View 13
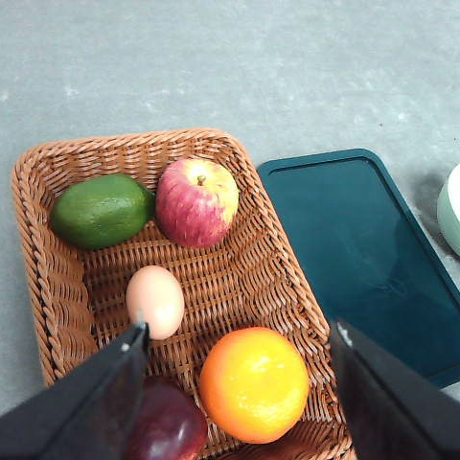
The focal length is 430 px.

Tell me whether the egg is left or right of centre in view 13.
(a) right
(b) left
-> b
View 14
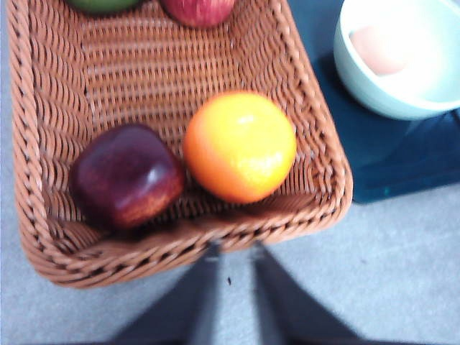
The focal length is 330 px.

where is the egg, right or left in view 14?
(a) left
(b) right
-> b
